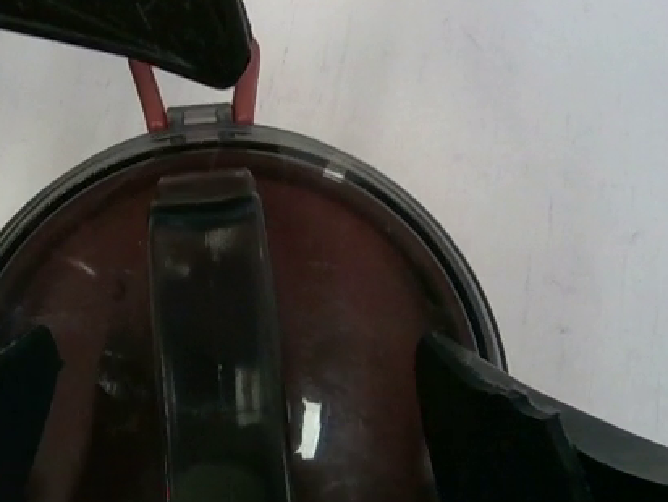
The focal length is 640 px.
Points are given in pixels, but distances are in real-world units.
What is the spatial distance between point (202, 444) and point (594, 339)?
26.3 centimetres

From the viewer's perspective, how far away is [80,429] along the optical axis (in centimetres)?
14.4

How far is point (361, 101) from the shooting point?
347mm

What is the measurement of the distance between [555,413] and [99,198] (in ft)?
0.378

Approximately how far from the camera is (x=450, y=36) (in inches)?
14.34

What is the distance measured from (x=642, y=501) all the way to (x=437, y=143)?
29.3cm

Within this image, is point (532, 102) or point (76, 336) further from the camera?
point (532, 102)

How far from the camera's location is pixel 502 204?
0.341m

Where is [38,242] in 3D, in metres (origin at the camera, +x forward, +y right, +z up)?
(0.152, -0.074, 0.002)

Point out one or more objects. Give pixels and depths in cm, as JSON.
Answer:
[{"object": "handle", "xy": [220, 413], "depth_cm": 11.5}, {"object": "red clasp", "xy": [246, 94], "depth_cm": 17.7}]

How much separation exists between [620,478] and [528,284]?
267mm

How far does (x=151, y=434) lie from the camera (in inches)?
5.69

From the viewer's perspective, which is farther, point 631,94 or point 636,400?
point 631,94

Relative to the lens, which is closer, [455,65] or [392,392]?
[392,392]

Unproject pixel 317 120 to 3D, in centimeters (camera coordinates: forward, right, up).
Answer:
(34.1, -0.9, 6.9)

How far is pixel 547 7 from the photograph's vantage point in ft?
1.237

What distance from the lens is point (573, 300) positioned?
332 mm

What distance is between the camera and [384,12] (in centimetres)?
36.3
